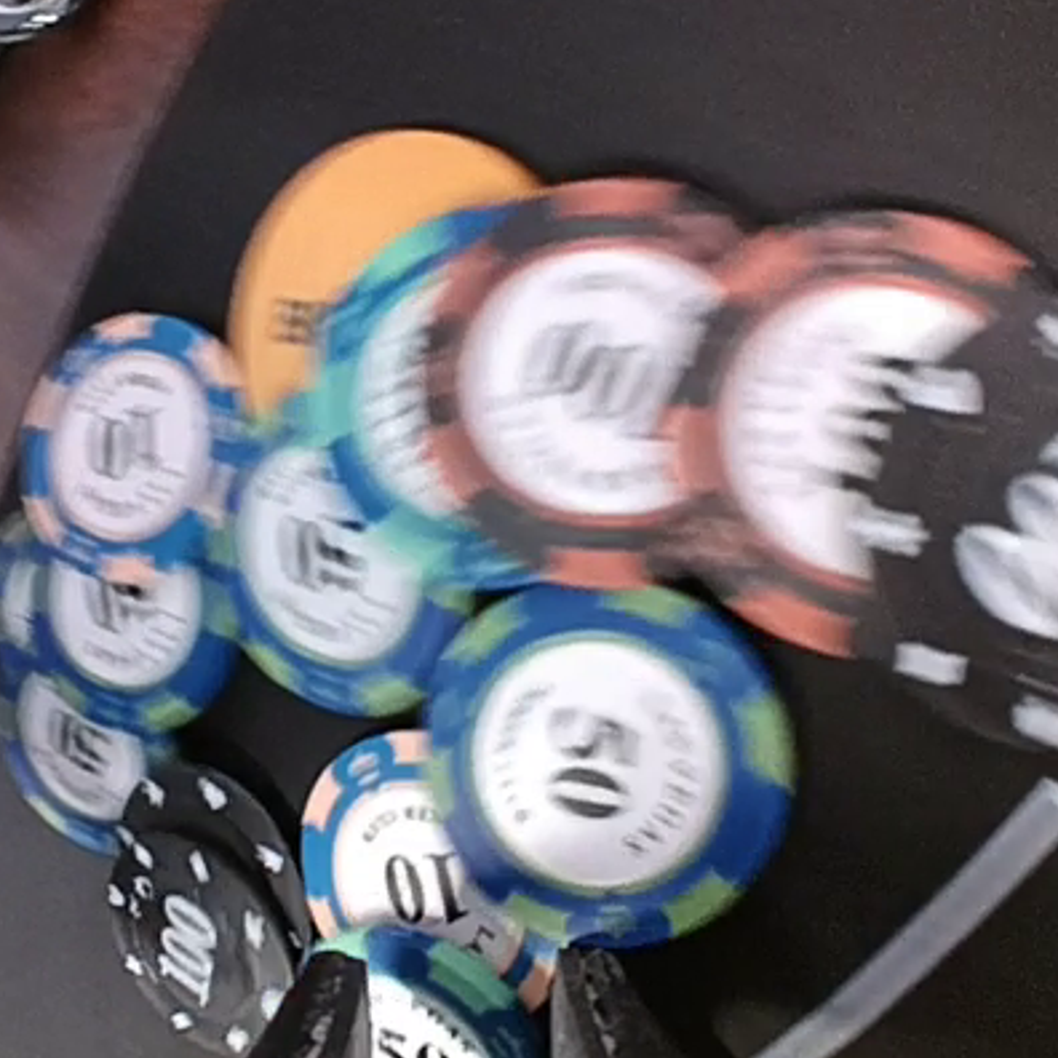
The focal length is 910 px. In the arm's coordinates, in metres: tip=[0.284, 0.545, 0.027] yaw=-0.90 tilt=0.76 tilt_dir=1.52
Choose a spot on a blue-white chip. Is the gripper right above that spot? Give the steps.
Blue-white chip: pixel (613, 744)
Spot straight below the gripper: (461, 988)
Error right in the picture: about 0.016 m
Error up in the picture: about 0.030 m
Picture right, in the arm's axes = (cos(yaw), sin(yaw)) = (cos(-0.90), sin(-0.90)) = (0.622, -0.783)
Picture up, in the arm's axes = (-sin(yaw), cos(yaw)) = (0.783, 0.622)
Move = error right * picture right + error up * picture up = 0.016 * (0.622, -0.783) + 0.030 * (0.783, 0.622) = (0.033, 0.006) m
Target = tip + move = (0.284, 0.545) + (0.033, 0.006) = (0.317, 0.551) m
Distance to move = sqrt(0.033^2 + 0.006^2) = 0.034 m
Lined up (within 0.02 m)? 0.034 >= 0.02, so no
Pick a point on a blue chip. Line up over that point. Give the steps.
Blue chip: pixel (364, 415)
Spot straight below the gripper: (461, 988)
Error right in the picture: about -0.008 m
Error up in the picture: about 0.064 m
Picture right, in the arm's axes = (cos(yaw), sin(yaw)) = (cos(-0.90), sin(-0.90)) = (0.622, -0.783)
Picture up, in the arm's axes = (-sin(yaw), cos(yaw)) = (0.783, 0.622)
Move = error right * picture right + error up * picture up = -0.008 * (0.622, -0.783) + 0.064 * (0.783, 0.622) = (0.045, 0.046) m
Target = tip + move = (0.284, 0.545) + (0.045, 0.046) = (0.329, 0.591) m
Distance to move = sqrt(0.045^2 + 0.046^2) = 0.064 m
Lined up before the move (within 0.02 m)? 0.064 >= 0.02, so no
